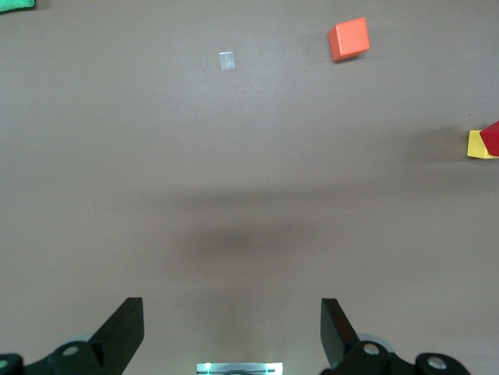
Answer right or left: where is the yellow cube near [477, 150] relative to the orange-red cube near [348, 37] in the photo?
Right.
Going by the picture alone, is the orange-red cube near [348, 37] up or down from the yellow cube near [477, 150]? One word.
Up.
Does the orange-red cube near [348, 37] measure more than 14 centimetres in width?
No.
